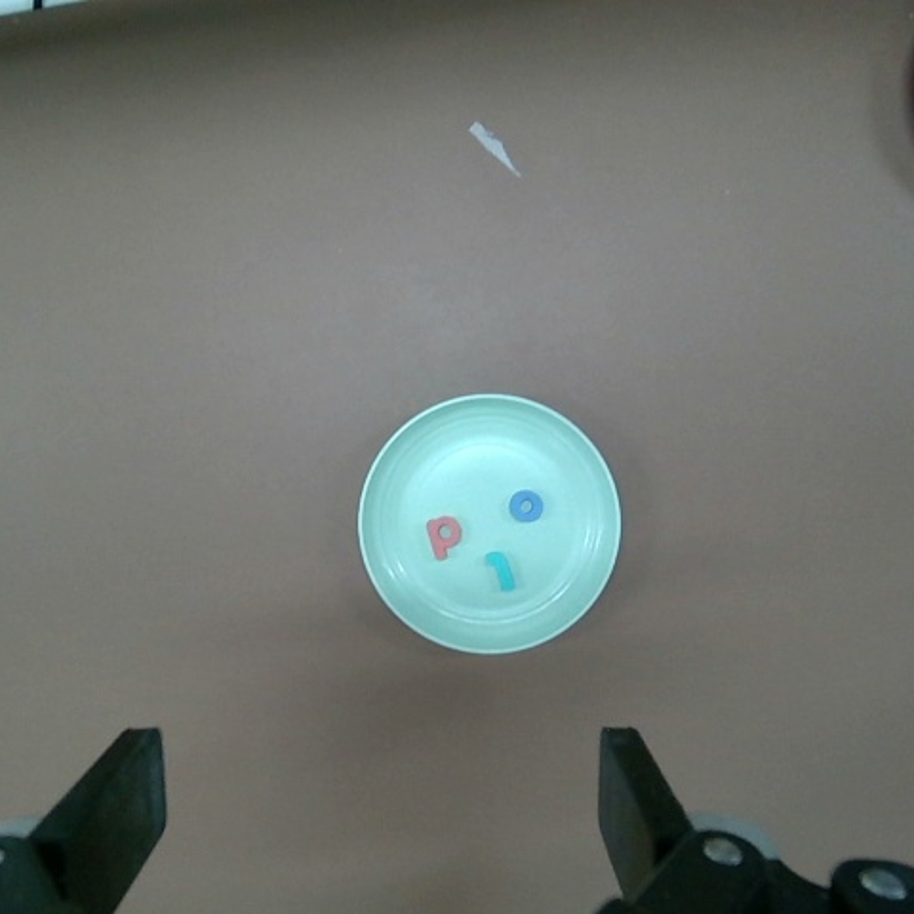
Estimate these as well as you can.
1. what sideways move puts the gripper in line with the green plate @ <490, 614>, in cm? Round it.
6 centimetres right
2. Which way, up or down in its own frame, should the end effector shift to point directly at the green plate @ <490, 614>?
down
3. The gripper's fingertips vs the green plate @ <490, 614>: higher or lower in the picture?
lower
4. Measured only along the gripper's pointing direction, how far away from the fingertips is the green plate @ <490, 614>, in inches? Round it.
16 inches
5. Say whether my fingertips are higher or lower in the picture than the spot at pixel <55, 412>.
lower
